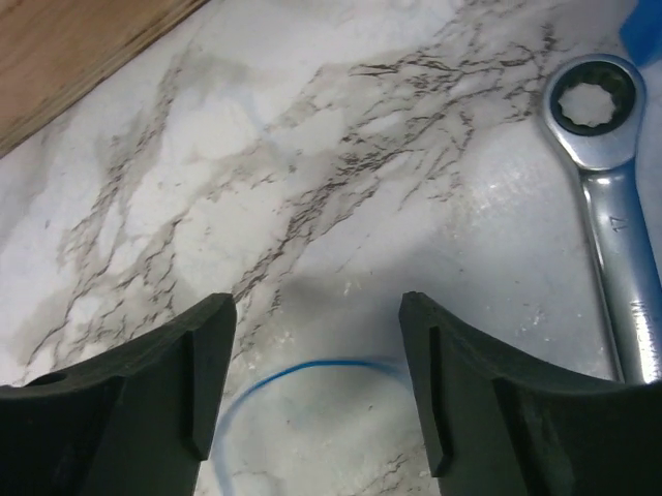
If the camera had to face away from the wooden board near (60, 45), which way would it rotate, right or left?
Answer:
right
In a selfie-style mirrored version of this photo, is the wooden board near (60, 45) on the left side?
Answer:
no
